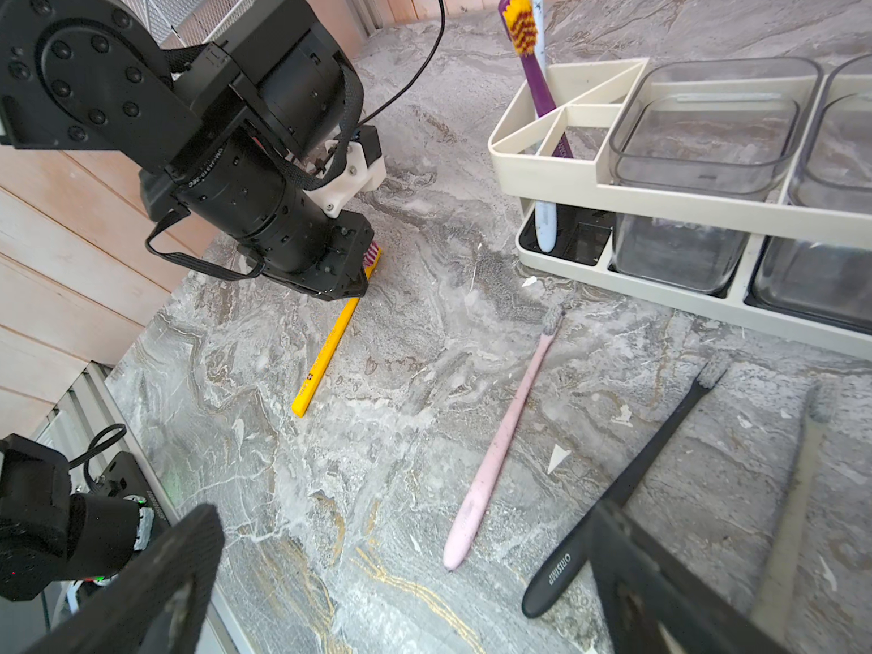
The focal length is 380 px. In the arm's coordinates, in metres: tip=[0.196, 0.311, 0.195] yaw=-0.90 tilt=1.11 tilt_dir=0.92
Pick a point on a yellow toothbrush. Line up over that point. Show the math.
Yellow toothbrush: at (323, 357)
Spot straight below the gripper: (539, 562)
Offset right in the image: about -0.175 m
Offset up in the image: about 0.161 m
Image right, in the arm's axes = (cos(yaw), sin(yaw)) = (cos(-0.90), sin(-0.90)) = (0.622, -0.783)
Image up, in the arm's axes = (-sin(yaw), cos(yaw)) = (0.783, 0.622)
Move = offset right * image right + offset up * image up = -0.175 * (0.622, -0.783) + 0.161 * (0.783, 0.622) = (0.017, 0.237) m
Goal = tip + move = (0.196, 0.311) + (0.017, 0.237) = (0.213, 0.548) m
Length of the move = sqrt(0.017^2 + 0.237^2) = 0.238 m
Lined up to begin with (within 0.02 m)? 0.238 >= 0.02, so no
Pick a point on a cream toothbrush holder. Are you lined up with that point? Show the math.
Cream toothbrush holder: at (709, 201)
Spot straight below the gripper: (539, 562)
Offset right in the image: about 0.124 m
Offset up in the image: about 0.137 m
Image right, in the arm's axes = (cos(yaw), sin(yaw)) = (cos(-0.90), sin(-0.90)) = (0.622, -0.783)
Image up, in the arm's axes = (-sin(yaw), cos(yaw)) = (0.783, 0.622)
Move = offset right * image right + offset up * image up = 0.124 * (0.622, -0.783) + 0.137 * (0.783, 0.622) = (0.184, -0.012) m
Goal = tip + move = (0.196, 0.311) + (0.184, -0.012) = (0.380, 0.299) m
Length of the move = sqrt(0.184^2 + (-0.012)^2) = 0.184 m
Lined up (within 0.02 m)? 0.184 >= 0.02, so no
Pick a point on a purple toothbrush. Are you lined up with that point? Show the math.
Purple toothbrush: at (536, 76)
Spot straight below the gripper: (539, 562)
Offset right in the image: about 0.062 m
Offset up in the image: about 0.219 m
Image right, in the arm's axes = (cos(yaw), sin(yaw)) = (cos(-0.90), sin(-0.90)) = (0.622, -0.783)
Image up, in the arm's axes = (-sin(yaw), cos(yaw)) = (0.783, 0.622)
Move = offset right * image right + offset up * image up = 0.062 * (0.622, -0.783) + 0.219 * (0.783, 0.622) = (0.210, 0.088) m
Goal = tip + move = (0.196, 0.311) + (0.210, 0.088) = (0.406, 0.399) m
Length of the move = sqrt(0.210^2 + 0.088^2) = 0.228 m
Lined up (within 0.02 m)? 0.228 >= 0.02, so no
